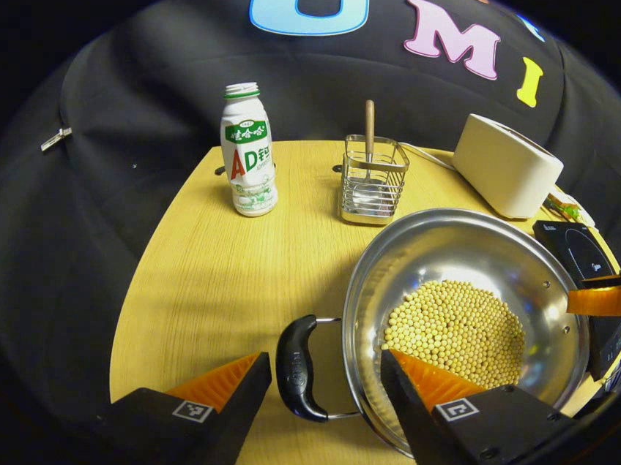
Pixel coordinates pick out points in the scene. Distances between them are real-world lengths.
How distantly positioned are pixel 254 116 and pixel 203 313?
239 millimetres

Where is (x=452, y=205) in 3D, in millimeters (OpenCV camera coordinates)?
(249, -60, 358)

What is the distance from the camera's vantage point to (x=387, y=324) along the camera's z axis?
0.620 ft

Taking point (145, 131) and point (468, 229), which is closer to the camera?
point (468, 229)

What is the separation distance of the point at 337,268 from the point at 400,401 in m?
0.182

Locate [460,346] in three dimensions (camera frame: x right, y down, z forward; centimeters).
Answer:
(14.3, 12.2, 16.5)

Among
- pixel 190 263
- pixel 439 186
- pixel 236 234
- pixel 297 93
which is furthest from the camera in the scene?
pixel 297 93

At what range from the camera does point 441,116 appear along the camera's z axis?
1.820 ft

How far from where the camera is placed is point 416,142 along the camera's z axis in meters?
0.626

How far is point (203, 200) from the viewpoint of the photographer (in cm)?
34.2

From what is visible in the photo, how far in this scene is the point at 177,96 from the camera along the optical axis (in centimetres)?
41.0

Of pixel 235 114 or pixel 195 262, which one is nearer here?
pixel 235 114

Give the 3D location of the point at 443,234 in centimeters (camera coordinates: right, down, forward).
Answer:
(13.5, 0.0, 21.2)

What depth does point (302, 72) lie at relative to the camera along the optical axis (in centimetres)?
45.2

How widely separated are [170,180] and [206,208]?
37.8 centimetres

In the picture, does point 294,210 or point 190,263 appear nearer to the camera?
point 190,263

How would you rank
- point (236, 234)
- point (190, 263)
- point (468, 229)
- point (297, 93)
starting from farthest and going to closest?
point (297, 93)
point (236, 234)
point (190, 263)
point (468, 229)

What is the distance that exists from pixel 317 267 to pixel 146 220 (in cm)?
60.3

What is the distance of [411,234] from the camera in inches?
7.85

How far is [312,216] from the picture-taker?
32.3 cm

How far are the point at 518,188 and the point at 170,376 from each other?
0.560m

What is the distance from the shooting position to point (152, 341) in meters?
0.171

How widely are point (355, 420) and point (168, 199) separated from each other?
0.733 meters
